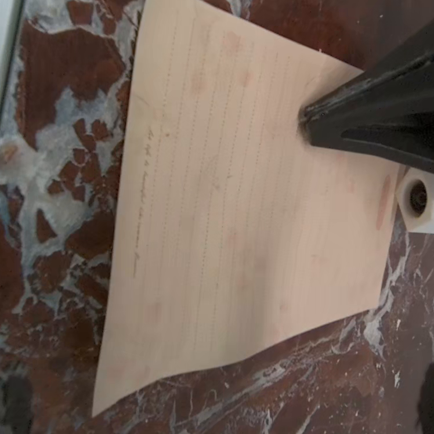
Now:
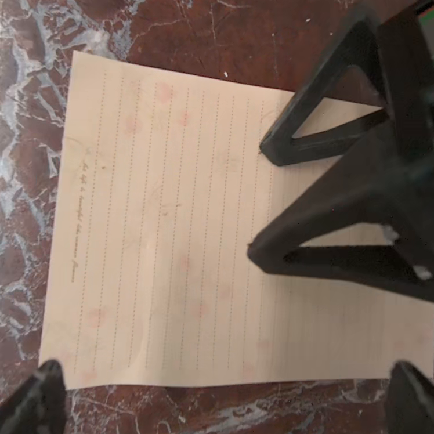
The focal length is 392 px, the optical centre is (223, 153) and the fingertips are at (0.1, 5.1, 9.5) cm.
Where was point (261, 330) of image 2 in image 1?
[283, 294]
